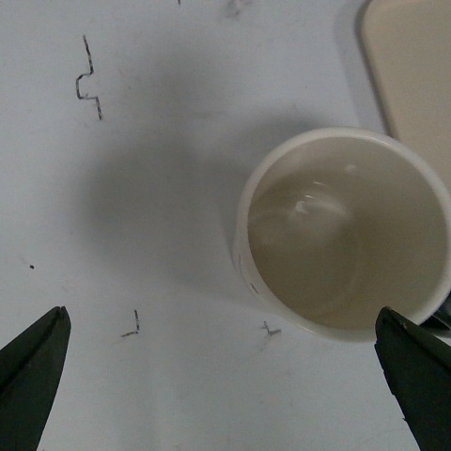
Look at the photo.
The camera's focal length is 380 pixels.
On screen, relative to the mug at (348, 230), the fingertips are lower.
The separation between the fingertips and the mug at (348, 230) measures 17.9 cm.
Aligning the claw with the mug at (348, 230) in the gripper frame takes 10.3 cm to the right and 5.4 cm down.
